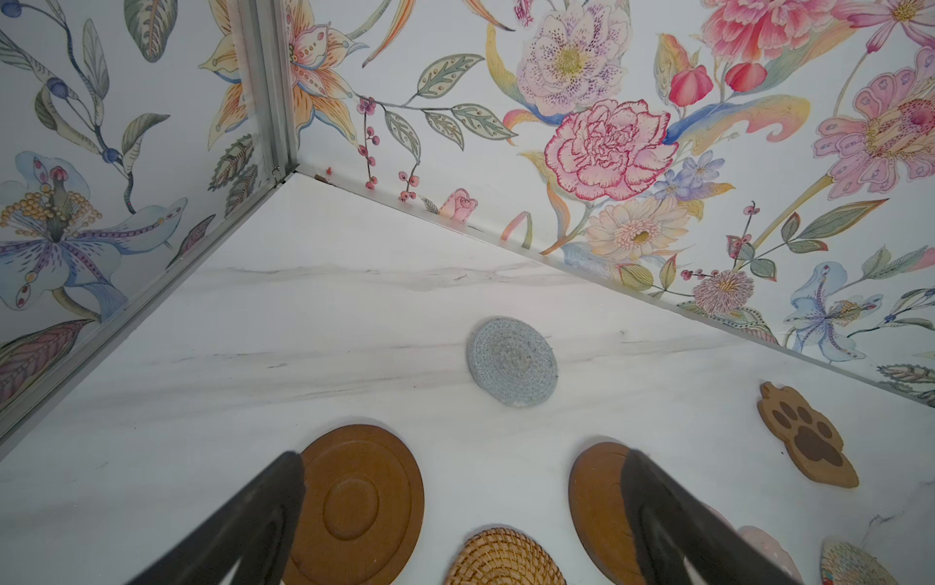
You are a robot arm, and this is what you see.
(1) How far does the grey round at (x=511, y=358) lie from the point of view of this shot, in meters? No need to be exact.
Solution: Approximately 0.38 meters.
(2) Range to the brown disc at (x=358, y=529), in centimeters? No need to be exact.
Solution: 24 centimeters or so.
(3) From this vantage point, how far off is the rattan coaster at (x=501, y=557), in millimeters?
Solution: Its depth is about 257 millimeters.
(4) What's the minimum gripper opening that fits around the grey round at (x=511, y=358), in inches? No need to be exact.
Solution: About 4 inches across.
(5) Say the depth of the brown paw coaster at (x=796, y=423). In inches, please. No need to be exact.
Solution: Roughly 17 inches.
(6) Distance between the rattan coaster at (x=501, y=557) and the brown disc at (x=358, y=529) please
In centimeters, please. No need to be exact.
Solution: Somewhere around 11 centimeters.
